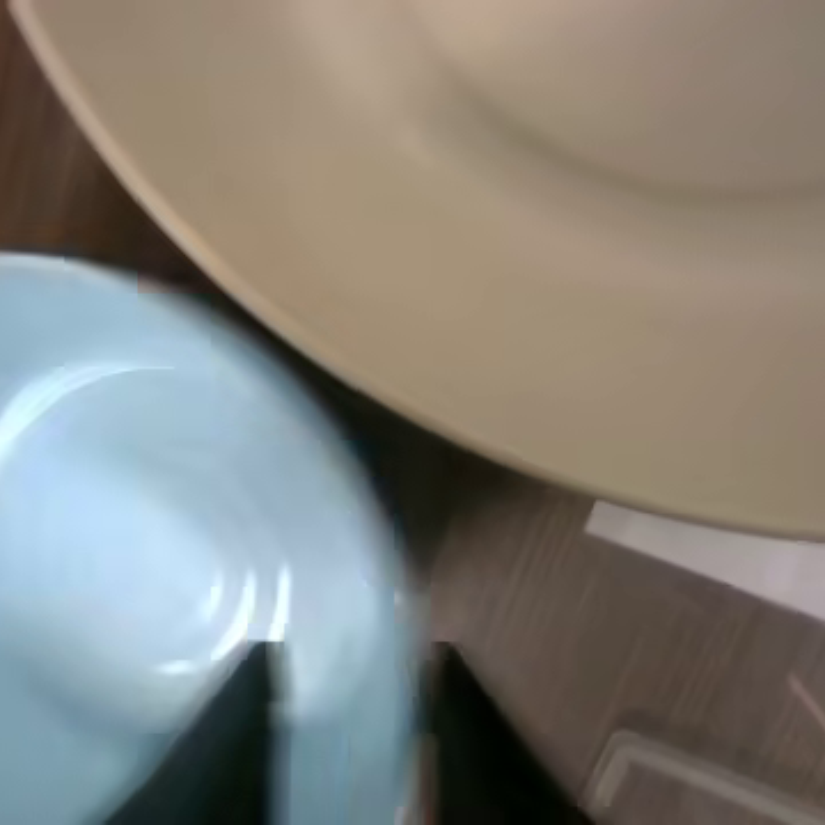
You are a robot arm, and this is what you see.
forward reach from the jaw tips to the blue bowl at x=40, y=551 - 1.9 inches
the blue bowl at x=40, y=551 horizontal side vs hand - left
